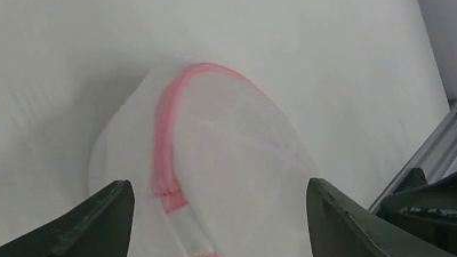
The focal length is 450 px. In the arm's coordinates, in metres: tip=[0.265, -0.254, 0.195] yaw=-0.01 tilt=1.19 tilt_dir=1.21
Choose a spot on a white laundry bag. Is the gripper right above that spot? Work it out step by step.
White laundry bag: at (217, 166)
Spot straight below the gripper: (40, 203)
Gap right in the image ≈ 0.035 m
Gap up in the image ≈ 0.015 m
Image right, in the arm's axes = (cos(yaw), sin(yaw)) = (cos(-0.01), sin(-0.01)) = (1.000, -0.010)
Image up, in the arm's axes = (-sin(yaw), cos(yaw)) = (0.010, 1.000)
Move = gap right × image right + gap up × image up = 0.035 × (1.000, -0.010) + 0.015 × (0.010, 1.000) = (0.035, 0.015) m
Target = tip + move = (0.265, -0.254) + (0.035, 0.015) = (0.300, -0.239) m
Distance to move = √(0.035² + 0.015²) = 0.038 m
Lined up (within 0.02 m)? 0.038 ≥ 0.02, so no
